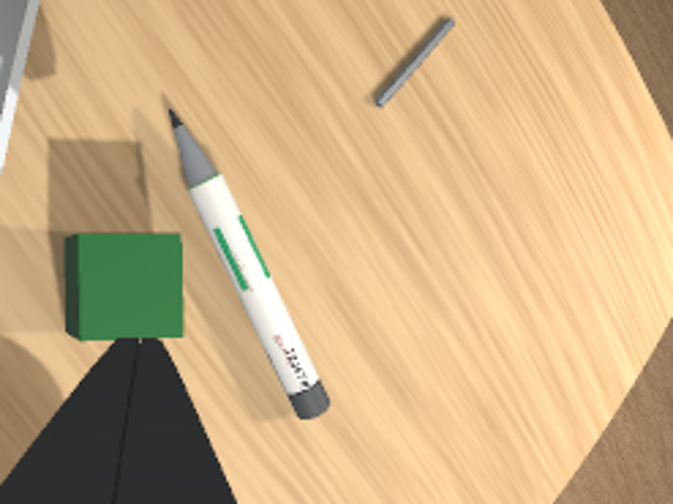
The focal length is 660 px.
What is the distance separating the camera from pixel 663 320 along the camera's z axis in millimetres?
426

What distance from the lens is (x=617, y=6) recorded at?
1542mm

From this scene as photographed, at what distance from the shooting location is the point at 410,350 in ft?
1.022

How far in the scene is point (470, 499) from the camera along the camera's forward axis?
33.0 cm

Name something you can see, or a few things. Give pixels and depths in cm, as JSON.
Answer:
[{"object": "marker", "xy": [252, 279], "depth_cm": 25.6}, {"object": "cube", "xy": [123, 284], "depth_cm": 21.0}]

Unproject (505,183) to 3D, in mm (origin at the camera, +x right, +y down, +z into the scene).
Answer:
(92, -34, 349)

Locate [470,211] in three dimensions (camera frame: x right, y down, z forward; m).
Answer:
(0.068, -0.020, 0.335)

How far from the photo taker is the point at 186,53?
261mm

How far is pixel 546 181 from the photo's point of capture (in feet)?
1.204

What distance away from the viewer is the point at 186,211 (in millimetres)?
259

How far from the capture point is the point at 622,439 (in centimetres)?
144.7
